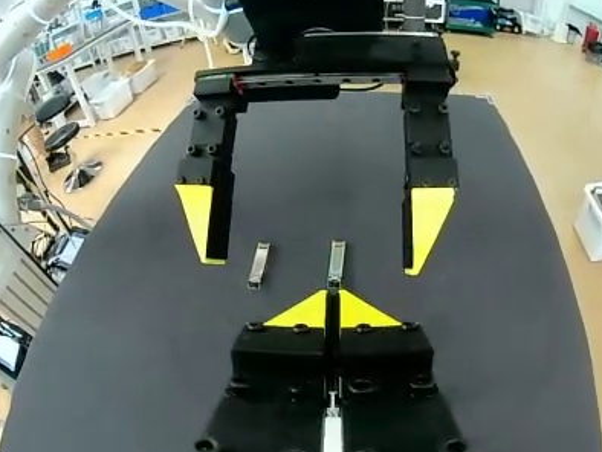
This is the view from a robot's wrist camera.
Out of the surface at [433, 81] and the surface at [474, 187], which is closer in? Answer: surface at [433, 81]
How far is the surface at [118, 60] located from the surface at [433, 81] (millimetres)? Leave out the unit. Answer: 4532
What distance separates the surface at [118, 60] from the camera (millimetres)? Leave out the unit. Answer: 3327
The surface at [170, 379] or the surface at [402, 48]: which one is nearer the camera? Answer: surface at [402, 48]
